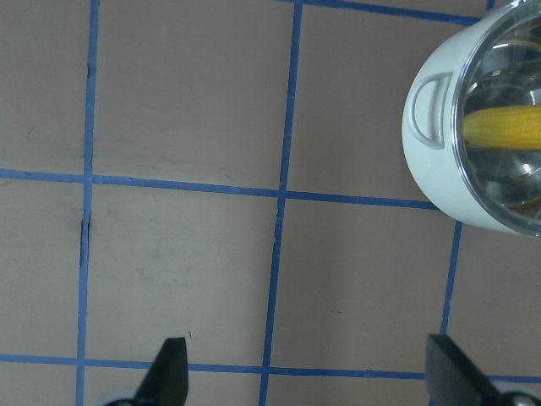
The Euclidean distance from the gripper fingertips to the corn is 38.1 cm.
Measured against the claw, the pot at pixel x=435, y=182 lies right.
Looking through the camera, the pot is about 43.1 cm away.
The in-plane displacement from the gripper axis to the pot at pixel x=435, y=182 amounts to 16.7 cm right and 5.3 cm up.
